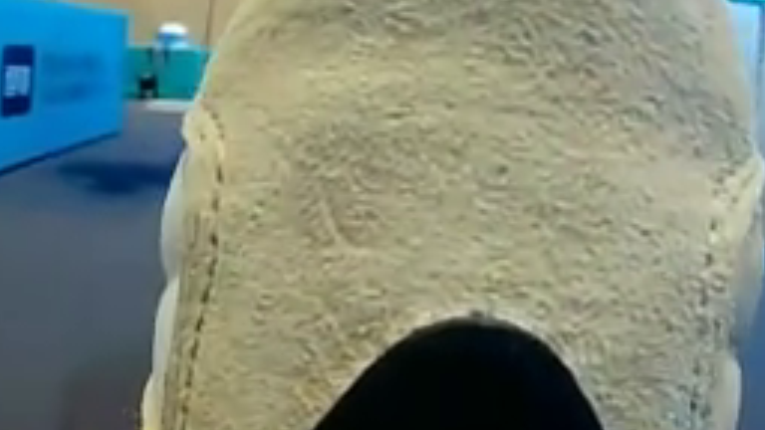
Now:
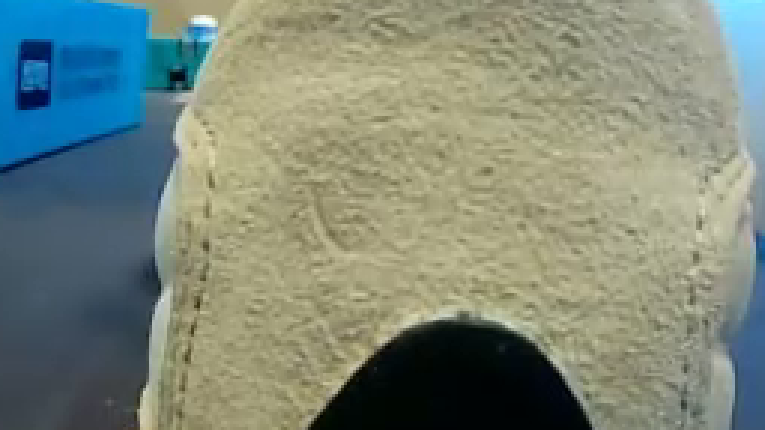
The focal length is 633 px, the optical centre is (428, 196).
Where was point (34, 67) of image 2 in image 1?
[16, 72]
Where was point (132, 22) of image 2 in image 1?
[112, 28]
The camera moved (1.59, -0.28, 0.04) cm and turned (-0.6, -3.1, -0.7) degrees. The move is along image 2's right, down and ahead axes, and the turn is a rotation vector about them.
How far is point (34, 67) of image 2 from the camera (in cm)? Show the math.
Match in image 1: (16, 72)
Lens distortion: too large to triangulate
Estimated depth ≈ 42.9 cm
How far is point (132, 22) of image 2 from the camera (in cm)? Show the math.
Match in image 1: (112, 28)
Lens distortion: too large to triangulate
Estimated depth ≈ 62.6 cm
